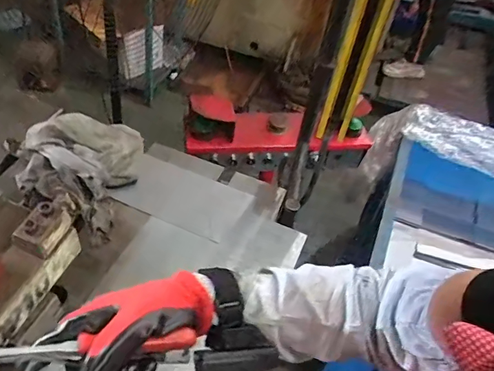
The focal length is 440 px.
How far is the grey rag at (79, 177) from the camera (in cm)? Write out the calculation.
Opposite edges: (140, 133), (89, 239)
Physical span ≈ 21.0 cm
Span in the image = √((140 − 89)² + (239 − 133)²) = 118 px
Distance from the camera = focal length × physical span ÷ span in the image = 440 × 21.0 ÷ 118 = 78.3 cm
